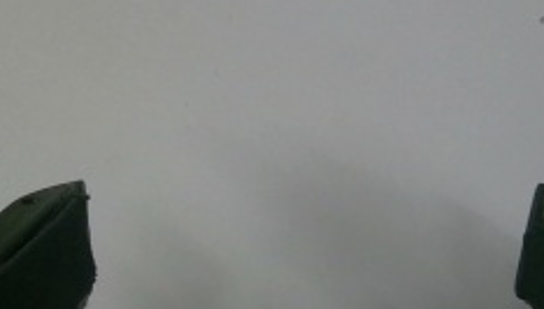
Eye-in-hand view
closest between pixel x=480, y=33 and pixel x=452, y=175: pixel x=452, y=175
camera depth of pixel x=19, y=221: 3.0 inches
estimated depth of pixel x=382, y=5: 8.3 inches
